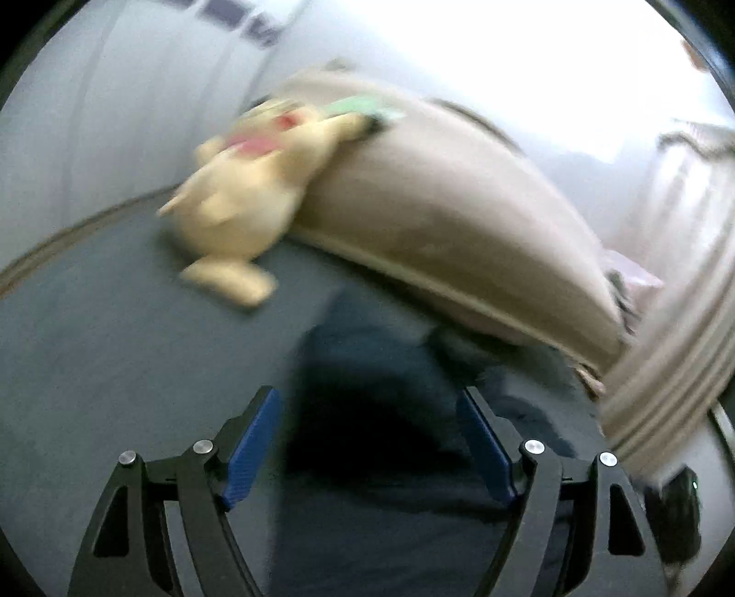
(1) Please tell me whether the spot located at (435, 207) or the yellow plush toy located at (248, 202) is farther from the camera.
Solution: the spot located at (435, 207)
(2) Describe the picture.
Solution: A blurry view past black gripper fingers with blue pads shows dark cloth on a grey surface, with a yellow plush toy leaning by a large beige cushioned object and a pale curtain on the right.
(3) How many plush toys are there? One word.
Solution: One
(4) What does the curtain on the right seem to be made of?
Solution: It seems to be made of fabric.
(5) What's the camera depth reading for the spot at pixel (243, 397)?
Solution: 0.239 metres
